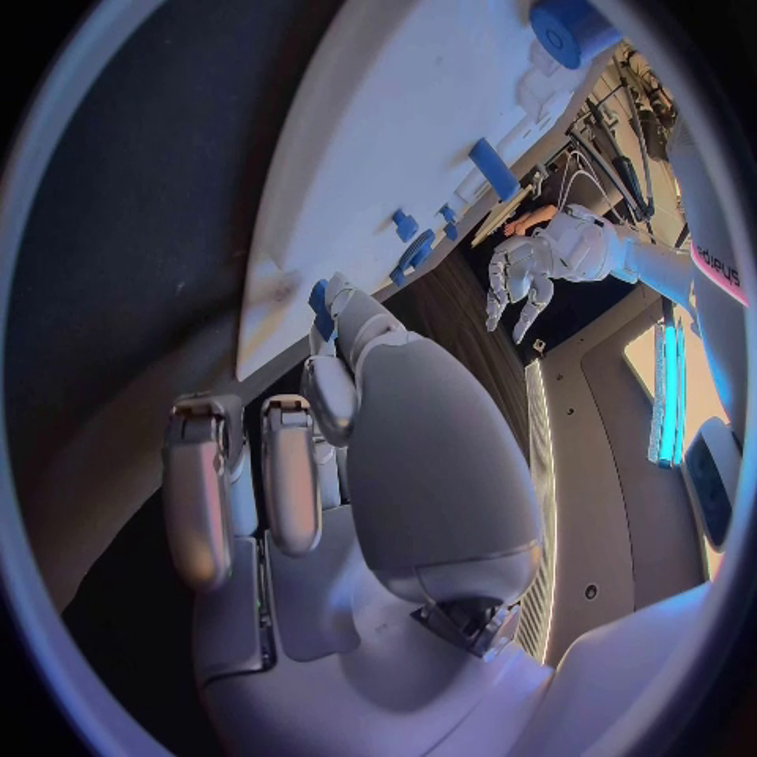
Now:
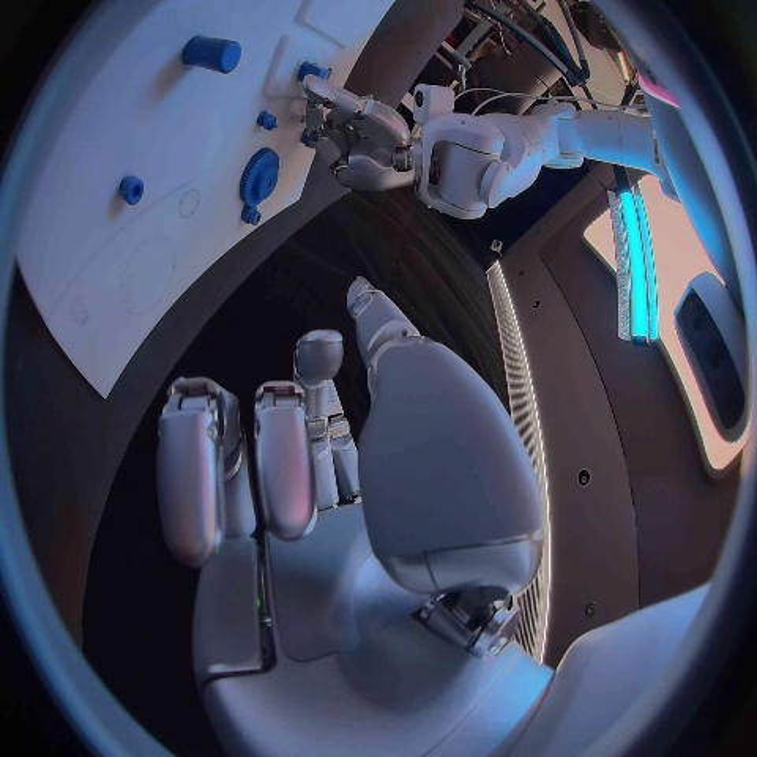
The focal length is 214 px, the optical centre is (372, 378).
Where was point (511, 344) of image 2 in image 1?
[540, 446]
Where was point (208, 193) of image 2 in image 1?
[391, 249]
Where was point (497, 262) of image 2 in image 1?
[537, 361]
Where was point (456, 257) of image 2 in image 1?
[502, 349]
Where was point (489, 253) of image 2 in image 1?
[531, 351]
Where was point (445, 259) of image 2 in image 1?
[492, 349]
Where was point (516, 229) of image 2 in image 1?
[560, 333]
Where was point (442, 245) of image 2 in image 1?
[491, 334]
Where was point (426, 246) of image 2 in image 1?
[478, 332]
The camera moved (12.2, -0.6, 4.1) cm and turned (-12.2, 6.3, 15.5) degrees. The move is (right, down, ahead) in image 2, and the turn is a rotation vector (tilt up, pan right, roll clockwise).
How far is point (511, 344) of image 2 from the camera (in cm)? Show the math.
Same point in image 1: (540, 446)
Lens distortion: too large to triangulate
Depth ≈ 192.7 cm
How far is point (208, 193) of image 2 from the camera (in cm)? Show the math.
Same point in image 1: (391, 249)
Lens distortion: too large to triangulate
Depth ≈ 14.1 cm
